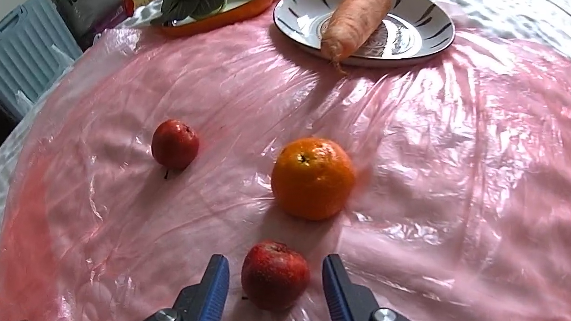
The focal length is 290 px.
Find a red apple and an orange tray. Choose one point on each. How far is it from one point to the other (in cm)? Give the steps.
Red apple: pixel (275, 274), depth ≈ 12.0 cm
Orange tray: pixel (236, 9), depth ≈ 27.5 cm
Offset in the image plane ≈ 24.3 cm
Depth offset = 27.5 - 12.0 = 15.5 cm
Straight-line distance = √(offset in the image plane² + depth offset²) = √(24.3² + 15.5²) = 28.8 cm
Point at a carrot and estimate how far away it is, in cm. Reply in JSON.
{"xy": [356, 15], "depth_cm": 19.7}
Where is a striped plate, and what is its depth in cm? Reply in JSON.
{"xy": [431, 30], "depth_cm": 23.9}
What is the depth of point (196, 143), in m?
0.182
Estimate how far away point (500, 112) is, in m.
0.153
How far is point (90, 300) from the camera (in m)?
0.148
